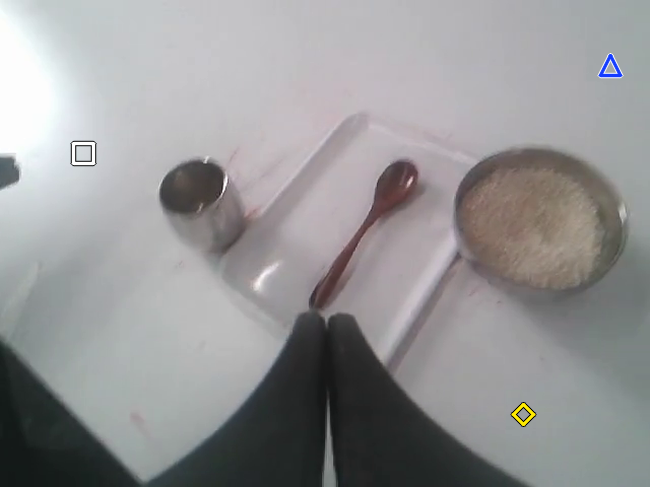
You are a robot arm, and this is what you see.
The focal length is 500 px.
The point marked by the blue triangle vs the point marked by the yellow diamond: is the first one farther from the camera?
Yes
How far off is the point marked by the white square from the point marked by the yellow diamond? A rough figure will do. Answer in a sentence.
The real-world distance between the point marked by the yellow diamond and the point marked by the white square is approximately 590 millimetres.
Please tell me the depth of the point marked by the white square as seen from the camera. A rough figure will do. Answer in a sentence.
From the viewpoint of this photo, the point marked by the white square is 658 millimetres away.
